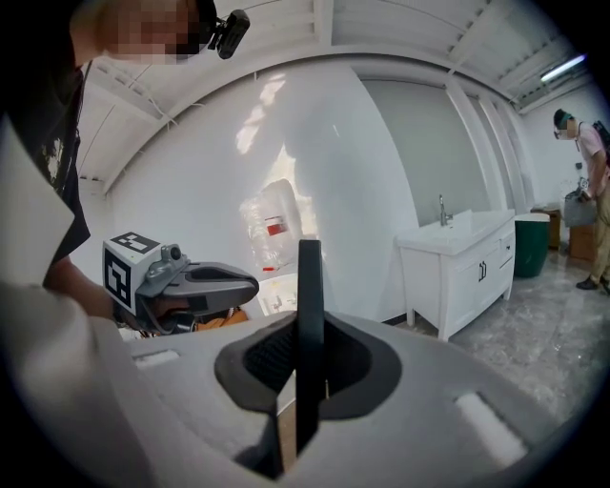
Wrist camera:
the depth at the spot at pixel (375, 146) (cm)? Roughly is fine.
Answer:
approx. 97 cm
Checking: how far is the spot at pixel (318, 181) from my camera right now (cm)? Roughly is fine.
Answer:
approx. 103 cm
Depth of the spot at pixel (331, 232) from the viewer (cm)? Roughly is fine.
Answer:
approx. 106 cm
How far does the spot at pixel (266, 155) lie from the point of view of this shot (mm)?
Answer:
approx. 1032 mm
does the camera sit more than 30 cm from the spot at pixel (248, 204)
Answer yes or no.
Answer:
yes
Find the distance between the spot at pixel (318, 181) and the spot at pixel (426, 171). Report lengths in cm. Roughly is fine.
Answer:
approx. 111 cm
